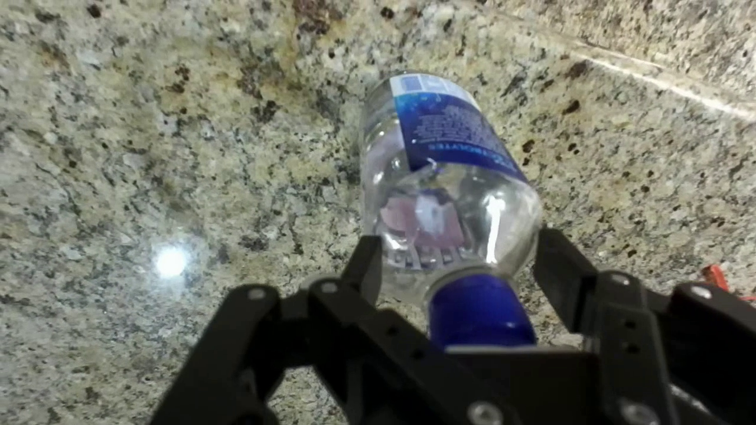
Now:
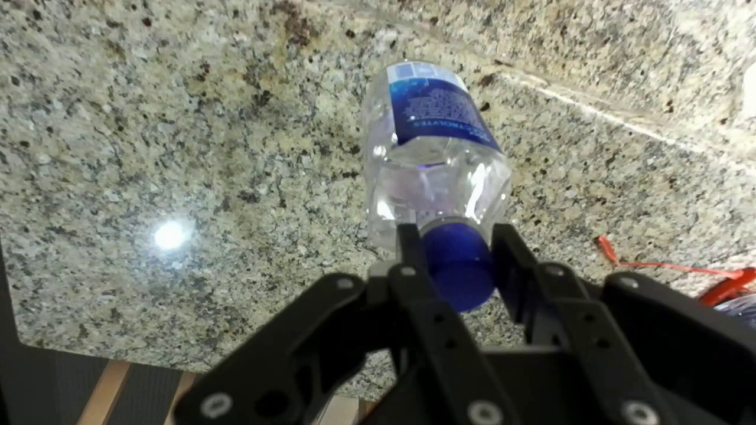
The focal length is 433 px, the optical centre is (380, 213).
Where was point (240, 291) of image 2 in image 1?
hidden
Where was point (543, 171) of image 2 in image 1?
[645, 188]
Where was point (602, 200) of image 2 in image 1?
[719, 221]
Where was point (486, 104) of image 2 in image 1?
[575, 102]
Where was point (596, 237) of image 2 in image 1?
[706, 267]
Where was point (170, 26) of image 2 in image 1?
[128, 15]
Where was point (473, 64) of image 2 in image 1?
[560, 47]
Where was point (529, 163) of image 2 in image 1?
[627, 178]
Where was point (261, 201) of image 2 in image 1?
[270, 248]
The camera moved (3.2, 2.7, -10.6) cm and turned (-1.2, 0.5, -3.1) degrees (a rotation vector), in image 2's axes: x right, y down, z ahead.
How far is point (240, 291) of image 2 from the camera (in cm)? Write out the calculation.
In image 1: hidden, so can't triangulate
Depth ≈ 49.9 cm
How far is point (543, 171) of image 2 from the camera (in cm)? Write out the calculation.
In image 1: (645, 188)
Lens distortion: small
Without the rotation = (645, 188) rotated by (1.2, -0.5, 3.1) degrees = (641, 193)
Disparity in x = 641 − 543 = 98 px
Pixels from centre = 641 − 380 = 261 px
Depth = (focal length × move right − pixels from centre × move ahead) ÷ disparity = (433 × 3.2 − 261 × (-10.6)) ÷ 98 = (1385.6 − (-2766.6)) ÷ 98 = 4152.2 ÷ 98 = 42.4 cm
